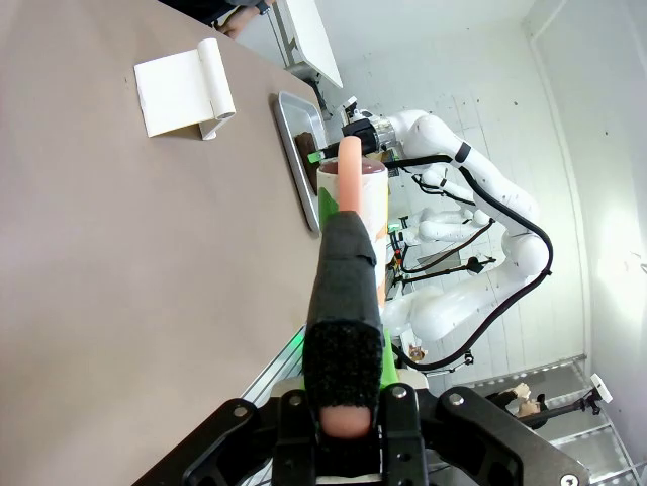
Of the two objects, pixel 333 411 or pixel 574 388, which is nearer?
pixel 333 411

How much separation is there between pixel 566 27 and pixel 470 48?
1236 millimetres

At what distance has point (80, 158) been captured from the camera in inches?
11.36

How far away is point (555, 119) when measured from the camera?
3.13 metres

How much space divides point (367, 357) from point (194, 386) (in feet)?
1.19

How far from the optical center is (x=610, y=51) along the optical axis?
172.4 centimetres

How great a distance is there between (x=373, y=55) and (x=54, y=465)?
14.137 feet

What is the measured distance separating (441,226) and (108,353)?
2.11 m

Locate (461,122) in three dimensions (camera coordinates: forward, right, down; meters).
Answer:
(3.561, 1.402, -1.506)

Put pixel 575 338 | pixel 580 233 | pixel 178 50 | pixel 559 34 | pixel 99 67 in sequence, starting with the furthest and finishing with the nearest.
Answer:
pixel 575 338, pixel 580 233, pixel 559 34, pixel 178 50, pixel 99 67

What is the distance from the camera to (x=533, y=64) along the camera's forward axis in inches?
121.62

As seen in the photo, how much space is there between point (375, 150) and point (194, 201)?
0.53 meters

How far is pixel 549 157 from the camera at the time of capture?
3.30 metres

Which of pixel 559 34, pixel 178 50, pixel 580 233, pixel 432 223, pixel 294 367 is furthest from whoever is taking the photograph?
pixel 580 233

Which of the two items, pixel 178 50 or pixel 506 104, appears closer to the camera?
pixel 178 50

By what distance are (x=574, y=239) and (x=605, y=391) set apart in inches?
143.00

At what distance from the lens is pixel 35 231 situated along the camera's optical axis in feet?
0.77

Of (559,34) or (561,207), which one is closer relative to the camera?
(559,34)

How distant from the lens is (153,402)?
12.69 inches

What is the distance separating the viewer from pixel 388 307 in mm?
1082

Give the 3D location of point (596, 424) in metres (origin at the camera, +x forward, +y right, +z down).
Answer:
(2.649, 2.601, 1.586)

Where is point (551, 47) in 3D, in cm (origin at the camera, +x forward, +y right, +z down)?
(262.9, 212.2, -206.9)

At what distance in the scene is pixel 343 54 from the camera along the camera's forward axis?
354.8 cm
